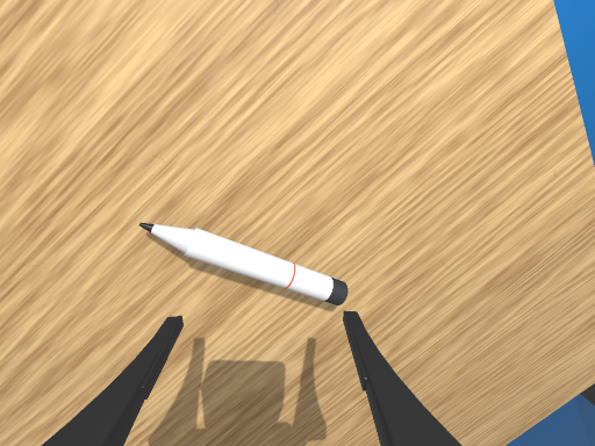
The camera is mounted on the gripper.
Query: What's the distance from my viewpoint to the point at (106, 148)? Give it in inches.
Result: 4.7 in.
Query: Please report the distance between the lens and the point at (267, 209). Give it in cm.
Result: That's 14.7 cm.
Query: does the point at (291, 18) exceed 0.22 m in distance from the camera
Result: nope
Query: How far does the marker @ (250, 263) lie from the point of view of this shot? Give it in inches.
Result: About 5.5 in from the camera.
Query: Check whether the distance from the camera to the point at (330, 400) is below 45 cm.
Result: yep
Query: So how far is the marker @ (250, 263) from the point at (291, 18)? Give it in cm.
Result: Close to 11.2 cm.
